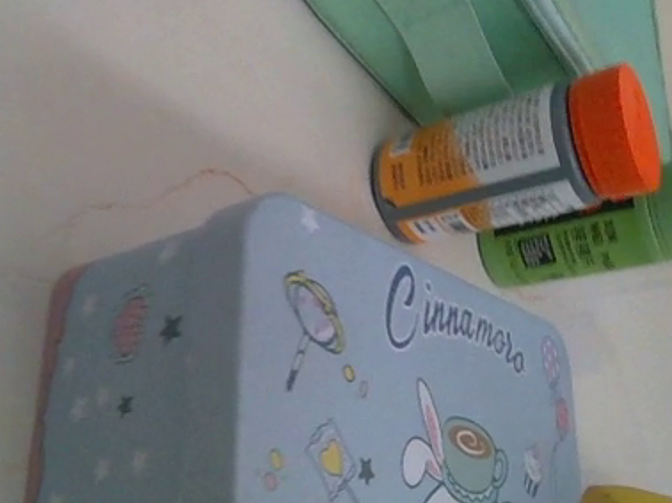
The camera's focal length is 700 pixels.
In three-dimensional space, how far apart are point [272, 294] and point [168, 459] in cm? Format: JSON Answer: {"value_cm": 3.8}
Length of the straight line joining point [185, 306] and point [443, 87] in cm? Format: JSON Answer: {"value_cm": 21.8}
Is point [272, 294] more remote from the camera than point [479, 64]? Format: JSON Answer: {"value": false}
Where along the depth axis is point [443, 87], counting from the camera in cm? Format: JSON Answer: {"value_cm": 32.3}
